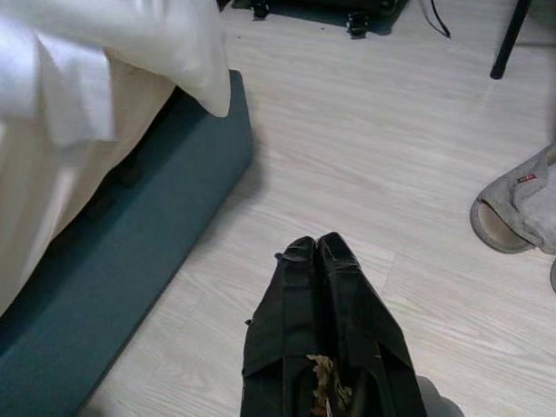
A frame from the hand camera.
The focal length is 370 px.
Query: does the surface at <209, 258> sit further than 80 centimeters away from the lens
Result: No
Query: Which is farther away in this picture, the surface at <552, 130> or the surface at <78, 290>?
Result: The surface at <552, 130>.
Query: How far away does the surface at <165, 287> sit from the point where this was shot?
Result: 61.7 centimeters or so.
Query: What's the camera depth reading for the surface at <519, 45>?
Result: The depth is 84.2 centimeters.
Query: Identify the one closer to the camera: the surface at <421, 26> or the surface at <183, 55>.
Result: The surface at <183, 55>, it seems.
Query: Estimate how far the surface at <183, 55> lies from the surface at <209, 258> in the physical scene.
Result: Just about 37.8 centimeters.
